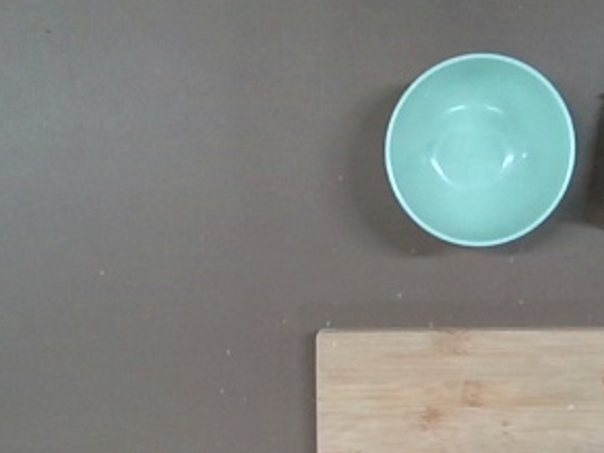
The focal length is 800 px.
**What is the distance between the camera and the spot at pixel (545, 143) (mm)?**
About 521 millimetres.

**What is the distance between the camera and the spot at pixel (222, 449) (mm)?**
About 583 millimetres.

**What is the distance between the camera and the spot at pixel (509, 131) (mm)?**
About 538 millimetres.

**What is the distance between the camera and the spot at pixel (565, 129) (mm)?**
About 503 millimetres.

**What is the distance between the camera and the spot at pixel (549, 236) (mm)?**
About 557 millimetres.

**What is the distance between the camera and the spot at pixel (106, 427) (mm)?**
About 590 millimetres.

